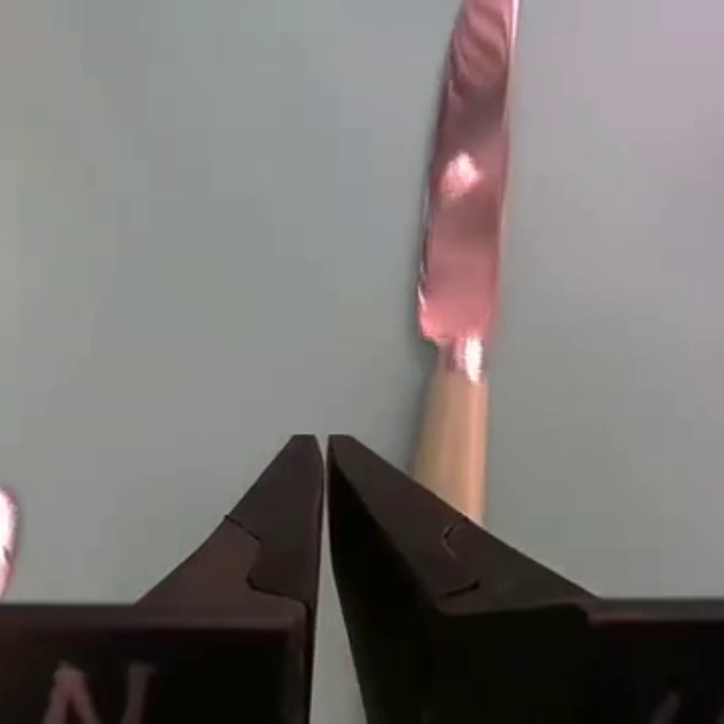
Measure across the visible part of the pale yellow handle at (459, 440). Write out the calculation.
Actual size ≈ 1.5 cm
Endpoints: (418, 439), (488, 442)
Apparent size = √((488 − 418)² + (442 − 439)²) = 70 px
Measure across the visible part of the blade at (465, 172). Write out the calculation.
Actual size ≈ 1.9 cm
Endpoints: (429, 169), (505, 176)
Apparent size = √((505 − 429)² + (176 − 169)²) = 76 px
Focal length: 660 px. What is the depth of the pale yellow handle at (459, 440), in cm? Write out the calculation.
Depth = focal length × actual size ÷ apparent size = 660 × 1.5 ÷ 70 = 14.1 cm
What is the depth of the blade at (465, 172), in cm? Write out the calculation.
Depth = focal length × actual size ÷ apparent size = 660 × 1.9 ÷ 76 = 16.5 cm
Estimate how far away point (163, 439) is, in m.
0.162
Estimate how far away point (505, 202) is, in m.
0.159
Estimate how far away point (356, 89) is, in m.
0.177
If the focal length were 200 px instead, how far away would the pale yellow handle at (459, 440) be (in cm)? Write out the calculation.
Depth = focal length × actual size ÷ apparent size = 200 × 1.5 ÷ 70 = 4.3 cm
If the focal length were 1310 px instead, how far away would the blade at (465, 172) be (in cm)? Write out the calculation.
Depth = focal length × actual size ÷ apparent size = 1310 × 1.9 ÷ 76 = 32.8 cm
